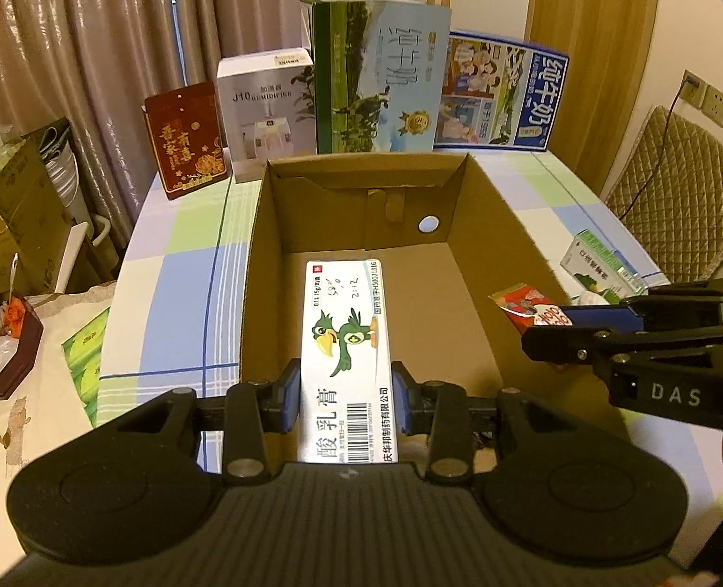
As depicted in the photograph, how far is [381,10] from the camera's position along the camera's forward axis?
0.35 m

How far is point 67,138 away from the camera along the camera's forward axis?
86.5cm

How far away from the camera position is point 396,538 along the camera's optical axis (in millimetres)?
45

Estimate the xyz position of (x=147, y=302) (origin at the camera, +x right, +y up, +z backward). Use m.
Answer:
(-0.250, -0.013, -0.355)

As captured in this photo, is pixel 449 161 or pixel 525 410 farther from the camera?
pixel 449 161

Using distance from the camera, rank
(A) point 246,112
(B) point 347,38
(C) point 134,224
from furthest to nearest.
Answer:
(C) point 134,224
(A) point 246,112
(B) point 347,38

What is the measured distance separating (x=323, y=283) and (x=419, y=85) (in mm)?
438

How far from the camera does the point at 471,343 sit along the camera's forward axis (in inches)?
13.38

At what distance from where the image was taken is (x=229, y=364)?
1.033ft

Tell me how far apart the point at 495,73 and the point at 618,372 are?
58.4 centimetres

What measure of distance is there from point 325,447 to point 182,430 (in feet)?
0.22

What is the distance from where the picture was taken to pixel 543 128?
0.59 metres

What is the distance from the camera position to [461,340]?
34.2cm

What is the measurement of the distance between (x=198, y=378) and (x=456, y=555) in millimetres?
315

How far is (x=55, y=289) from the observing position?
0.75 metres

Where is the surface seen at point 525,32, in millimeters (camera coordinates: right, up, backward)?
(350, 541, -518)

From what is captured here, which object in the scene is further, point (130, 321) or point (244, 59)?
point (244, 59)

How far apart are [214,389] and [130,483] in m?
0.27

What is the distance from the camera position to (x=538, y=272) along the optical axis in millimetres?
244

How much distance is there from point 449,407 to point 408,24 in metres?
0.49

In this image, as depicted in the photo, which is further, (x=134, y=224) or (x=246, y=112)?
(x=134, y=224)

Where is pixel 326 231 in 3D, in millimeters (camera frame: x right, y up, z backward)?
(-40, 70, -390)

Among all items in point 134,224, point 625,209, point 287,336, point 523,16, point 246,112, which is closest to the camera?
point 287,336
